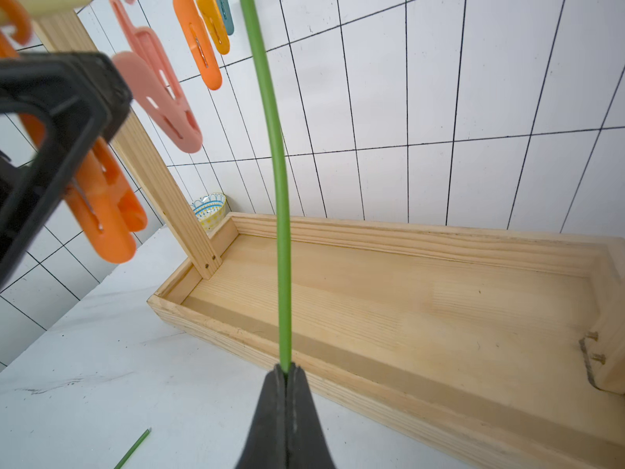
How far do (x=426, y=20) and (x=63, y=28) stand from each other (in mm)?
430

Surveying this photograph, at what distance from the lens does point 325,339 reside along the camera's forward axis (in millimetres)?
349

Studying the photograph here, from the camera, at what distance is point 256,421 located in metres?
0.068

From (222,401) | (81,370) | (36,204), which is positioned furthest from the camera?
(81,370)

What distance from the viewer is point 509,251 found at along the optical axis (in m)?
0.353

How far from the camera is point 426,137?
0.413 meters

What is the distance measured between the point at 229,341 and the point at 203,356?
78 mm

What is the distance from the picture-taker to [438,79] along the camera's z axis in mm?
364

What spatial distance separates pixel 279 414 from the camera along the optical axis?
7.1cm

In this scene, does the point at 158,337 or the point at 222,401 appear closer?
the point at 222,401

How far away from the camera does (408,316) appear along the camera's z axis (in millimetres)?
348

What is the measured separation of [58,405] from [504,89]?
2.433ft

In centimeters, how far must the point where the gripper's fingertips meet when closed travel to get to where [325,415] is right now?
23.7

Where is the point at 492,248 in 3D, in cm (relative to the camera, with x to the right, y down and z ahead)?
(22.7, 1.6, 36.0)

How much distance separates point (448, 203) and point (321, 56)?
29.5cm

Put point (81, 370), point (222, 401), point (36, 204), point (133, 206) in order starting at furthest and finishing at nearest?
point (81, 370)
point (222, 401)
point (133, 206)
point (36, 204)

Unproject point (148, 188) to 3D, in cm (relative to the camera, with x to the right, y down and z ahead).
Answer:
(-24.8, -6.5, 37.1)

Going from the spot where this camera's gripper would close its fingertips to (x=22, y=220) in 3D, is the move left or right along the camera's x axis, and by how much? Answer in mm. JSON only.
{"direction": "left", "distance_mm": 69}

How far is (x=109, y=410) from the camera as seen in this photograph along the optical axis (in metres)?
0.343

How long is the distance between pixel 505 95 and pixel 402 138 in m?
0.127

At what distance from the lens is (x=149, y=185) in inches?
14.66

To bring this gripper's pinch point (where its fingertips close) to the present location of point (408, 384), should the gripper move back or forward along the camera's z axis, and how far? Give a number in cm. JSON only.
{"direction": "forward", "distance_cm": 19.7}

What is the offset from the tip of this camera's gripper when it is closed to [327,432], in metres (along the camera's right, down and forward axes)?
(0.024, 0.143, 0.183)

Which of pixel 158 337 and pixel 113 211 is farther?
pixel 158 337

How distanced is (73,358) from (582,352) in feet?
2.344

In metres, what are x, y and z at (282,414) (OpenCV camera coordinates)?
(-0.008, 0.046, 0.071)

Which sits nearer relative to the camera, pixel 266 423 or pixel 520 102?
pixel 266 423
